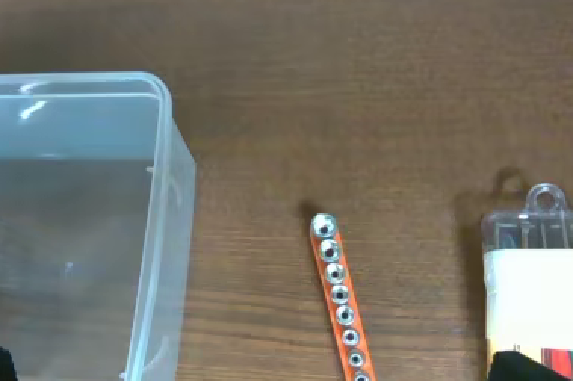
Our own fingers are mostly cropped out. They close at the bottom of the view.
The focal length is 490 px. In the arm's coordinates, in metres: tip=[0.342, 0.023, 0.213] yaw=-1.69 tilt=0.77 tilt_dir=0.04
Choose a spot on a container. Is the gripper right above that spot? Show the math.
Container: pixel (551, 247)
Spot straight below the gripper: (301, 366)
Error right in the image ≈ 0.142 m
Error up in the image ≈ 0.064 m
Image right, in the arm's axes = (cos(yaw), sin(yaw)) = (cos(-1.69), sin(-1.69)) = (-0.119, -0.993)
Image up, in the arm's axes = (-sin(yaw), cos(yaw)) = (0.993, -0.119)
Move = error right × image right + error up × image up = 0.142 × (-0.119, -0.993) + 0.064 × (0.993, -0.119) = (0.047, -0.149) m
New position = tip + move = (0.342, 0.023) + (0.047, -0.149) = (0.389, -0.126) m
Length of the move = √(0.047² + (-0.149)²) = 0.156 m
Lined up (within 0.02 m)? 0.156 ≥ 0.02, so no
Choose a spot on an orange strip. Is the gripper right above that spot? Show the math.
Orange strip: pixel (339, 328)
Spot straight below the gripper: (301, 366)
Error right in the image ≈ 0.025 m
Error up in the image ≈ 0.022 m
Image right, in the arm's axes = (cos(yaw), sin(yaw)) = (cos(-1.69), sin(-1.69)) = (-0.119, -0.993)
Image up, in the arm's axes = (-sin(yaw), cos(yaw)) = (0.993, -0.119)
Move = error right × image right + error up × image up = 0.025 × (-0.119, -0.993) + 0.022 × (0.993, -0.119) = (0.019, -0.027) m
New position = tip + move = (0.342, 0.023) + (0.019, -0.027) = (0.361, -0.004) m
Length of the move = √(0.019² + (-0.027)²) = 0.033 m
Lined up (within 0.02 m)? 0.033 ≥ 0.02, so no
